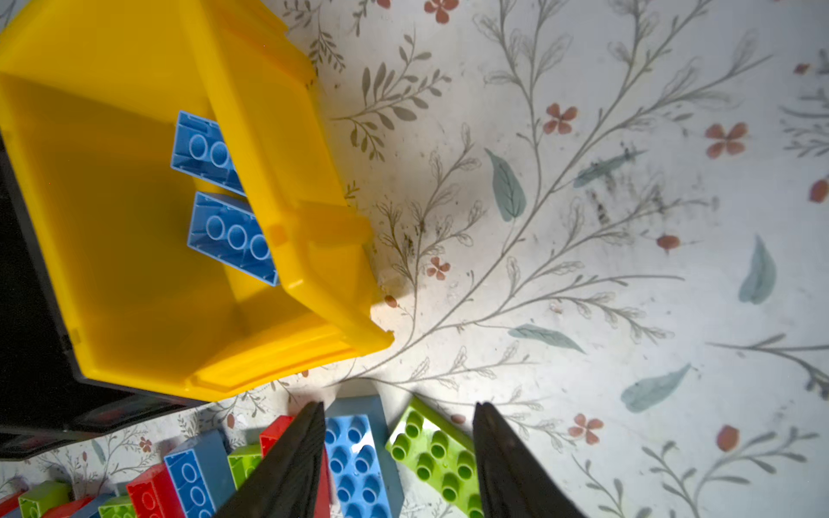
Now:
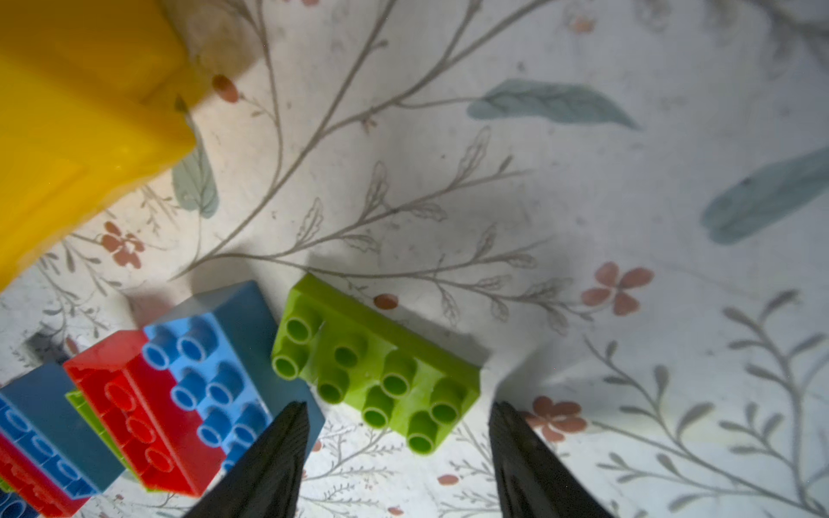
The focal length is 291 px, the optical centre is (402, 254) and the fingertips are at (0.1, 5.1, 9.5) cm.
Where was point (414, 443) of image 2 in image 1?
[472, 516]
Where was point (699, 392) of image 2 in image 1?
[641, 499]
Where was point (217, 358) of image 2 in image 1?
[363, 443]
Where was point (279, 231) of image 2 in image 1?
[402, 370]
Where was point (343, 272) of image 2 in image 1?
[435, 398]
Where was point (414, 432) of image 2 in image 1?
[471, 507]
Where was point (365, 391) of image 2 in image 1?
[442, 475]
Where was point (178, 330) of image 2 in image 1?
[342, 422]
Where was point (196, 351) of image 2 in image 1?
[357, 437]
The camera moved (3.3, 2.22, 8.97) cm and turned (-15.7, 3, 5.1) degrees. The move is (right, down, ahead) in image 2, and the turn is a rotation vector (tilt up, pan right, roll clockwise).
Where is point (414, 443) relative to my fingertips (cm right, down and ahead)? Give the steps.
Match in image 1: (472, 516)
Lens distortion: small, but non-square pixels can throw off triangulation
Estimated depth ≈ 9.2 cm
Right of the camera ≈ 0.4 cm
Down from the camera ≈ 5.6 cm
Offset = (right, down, depth) − fingertips = (0.4, 5.6, 9.2) − (0.1, 5.1, 9.5) = (0.3, 0.5, -0.3) cm
Is that point where the fingertips would close? yes
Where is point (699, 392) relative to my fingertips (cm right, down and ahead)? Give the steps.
Match in image 1: (641, 499)
Lens distortion: small
Without the rotation = (641, 499) rotated by (15.7, -3, -5.1) degrees = (597, 364)
Shift in x = 597 − 699 = -102 px
Pixels from centre = 597 − 402 = 195 px
Depth = (focal length × move right − pixels from centre × move ahead) ÷ shift = (291 × 3.3 − 195 × 8.97) ÷ (-102) = (960.3 − 1749.15) ÷ (-102) = -788.85 ÷ (-102) = 7.7 cm
Right of the camera ≈ 7.9 cm
Down from the camera ≈ 3.5 cm
Offset = (right, down, depth) − fingertips = (7.9, 3.5, 7.7) − (0.1, 5.1, 9.5) = (7.8, -1.6, -1.8) cm
Is that point where the fingertips would close? no
